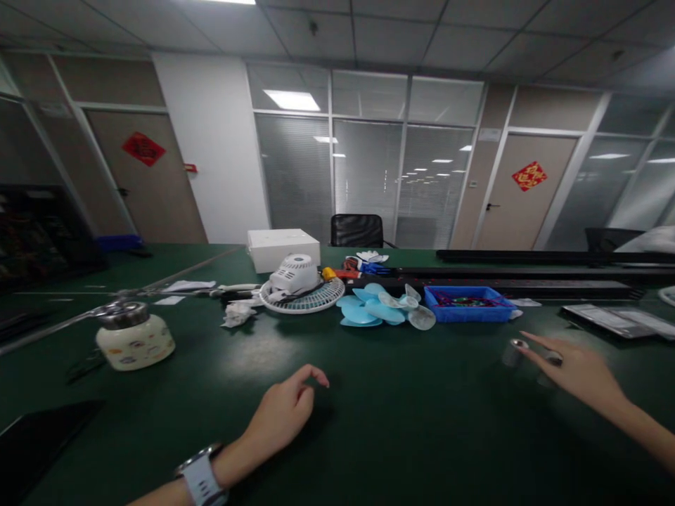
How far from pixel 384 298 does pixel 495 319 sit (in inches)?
11.33

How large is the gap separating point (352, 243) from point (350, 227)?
0.176 meters

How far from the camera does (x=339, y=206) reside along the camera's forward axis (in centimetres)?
372.6

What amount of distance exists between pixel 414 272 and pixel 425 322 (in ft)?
0.935

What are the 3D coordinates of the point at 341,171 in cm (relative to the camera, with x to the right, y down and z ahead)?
(7.2, -151.3, 316.7)

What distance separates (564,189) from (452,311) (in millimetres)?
3956

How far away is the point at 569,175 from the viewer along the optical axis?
247.2 centimetres

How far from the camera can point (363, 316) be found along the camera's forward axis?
49.0cm

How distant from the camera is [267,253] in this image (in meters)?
0.828

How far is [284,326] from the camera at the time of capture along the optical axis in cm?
53.4

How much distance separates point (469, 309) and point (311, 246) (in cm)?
61.4

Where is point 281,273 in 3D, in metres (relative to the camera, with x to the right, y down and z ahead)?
(-0.127, 0.064, 0.555)

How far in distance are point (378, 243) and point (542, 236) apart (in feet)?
10.311

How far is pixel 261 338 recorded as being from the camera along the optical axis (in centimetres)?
49.2

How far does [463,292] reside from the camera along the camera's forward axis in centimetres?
57.5

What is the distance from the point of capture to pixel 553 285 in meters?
0.592

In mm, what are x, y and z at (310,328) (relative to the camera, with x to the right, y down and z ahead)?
(-57, 228, 515)

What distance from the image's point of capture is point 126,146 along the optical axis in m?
3.472
